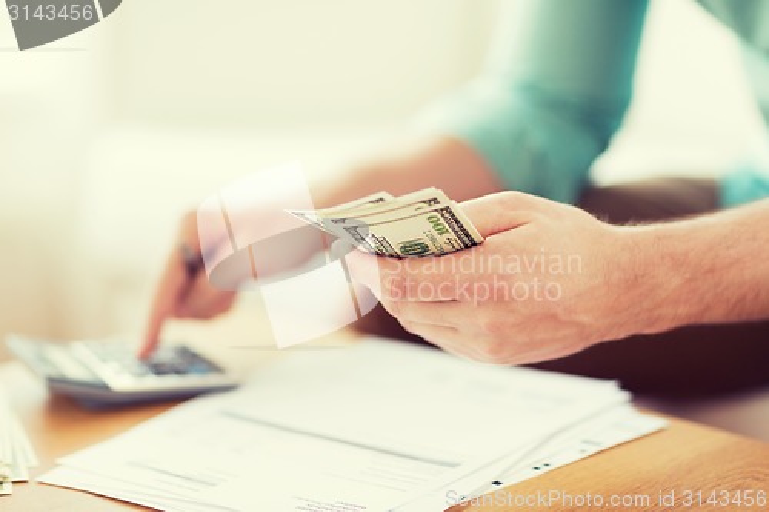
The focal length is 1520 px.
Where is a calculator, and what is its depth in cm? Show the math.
Pixel: (120, 369)
Edges: (9, 348), (234, 382)
Apparent size = √((234 - 9)² + (382 - 348)²) = 228 px
Real size ≈ 13.5 cm
Distance = focal length × real size / apparent size = 1520 × 13.5 / 228 = 90.0 cm
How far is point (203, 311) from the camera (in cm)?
96.7
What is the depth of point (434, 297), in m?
0.753
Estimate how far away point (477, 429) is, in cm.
81.7
